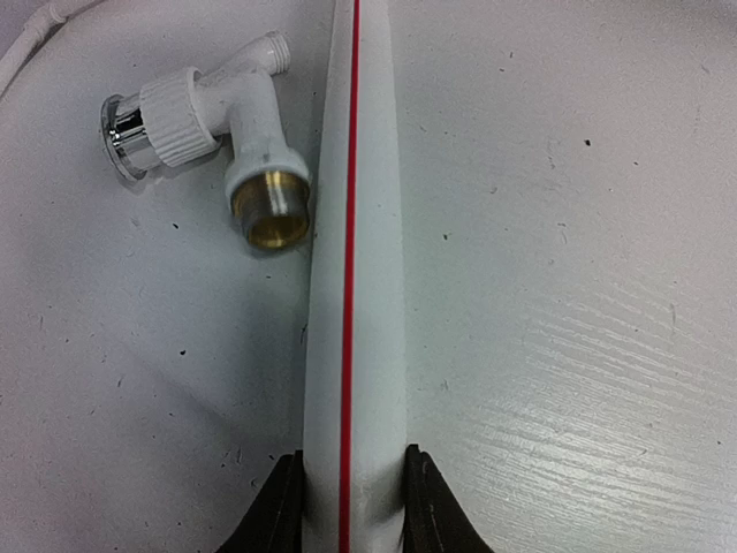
distance from camera to the surface at (52, 441): 0.114 m
the surface at (223, 348) camera range: 0.117 m
d(the surface at (450, 62), the surface at (460, 195)): 0.069 m
farthest of the surface at (460, 195) and the surface at (450, 62): The surface at (450, 62)
the surface at (252, 403) range from camera: 0.109 m
the surface at (525, 134) z-depth: 0.128 m
